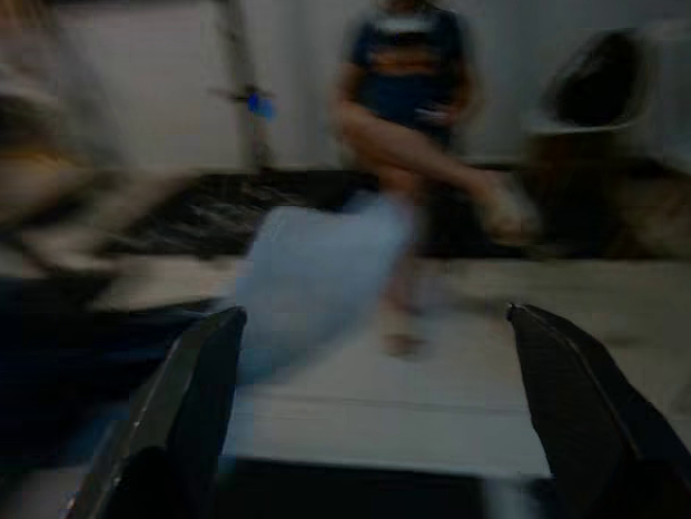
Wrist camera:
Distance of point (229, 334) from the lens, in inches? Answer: 3.7 in.
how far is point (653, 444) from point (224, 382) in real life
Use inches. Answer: 2.9 in.
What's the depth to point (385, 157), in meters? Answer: 1.050 m.
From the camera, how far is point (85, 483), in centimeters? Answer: 6.3 cm.
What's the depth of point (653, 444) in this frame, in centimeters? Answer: 6.7 cm.
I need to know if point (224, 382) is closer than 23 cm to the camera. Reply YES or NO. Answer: YES.
